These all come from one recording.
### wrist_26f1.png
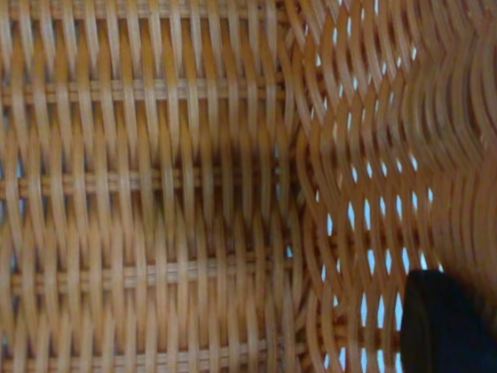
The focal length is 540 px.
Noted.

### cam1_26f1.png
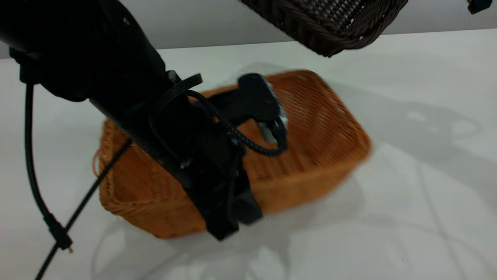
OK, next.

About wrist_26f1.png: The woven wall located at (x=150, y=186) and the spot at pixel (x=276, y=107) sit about 5.9 cm from each other.
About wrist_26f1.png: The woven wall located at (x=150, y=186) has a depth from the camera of 21.4 cm.
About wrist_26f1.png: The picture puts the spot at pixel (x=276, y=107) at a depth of 22.0 cm.
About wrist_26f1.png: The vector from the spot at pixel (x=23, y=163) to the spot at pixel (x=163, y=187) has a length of 5.4 cm.
